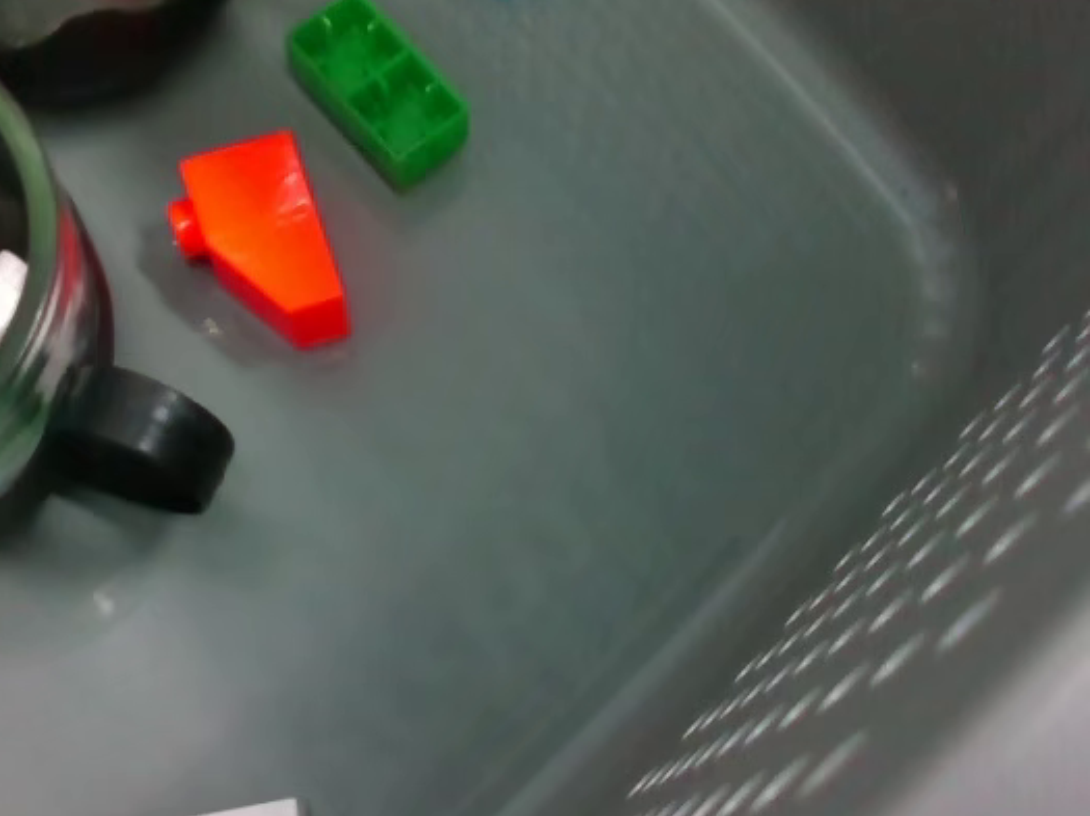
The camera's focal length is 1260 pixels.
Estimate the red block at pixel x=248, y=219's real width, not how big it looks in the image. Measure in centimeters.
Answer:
1.8 cm
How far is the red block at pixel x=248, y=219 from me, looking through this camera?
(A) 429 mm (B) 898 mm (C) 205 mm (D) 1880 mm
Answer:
(C)
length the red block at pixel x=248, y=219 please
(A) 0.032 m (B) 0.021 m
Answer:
(A)
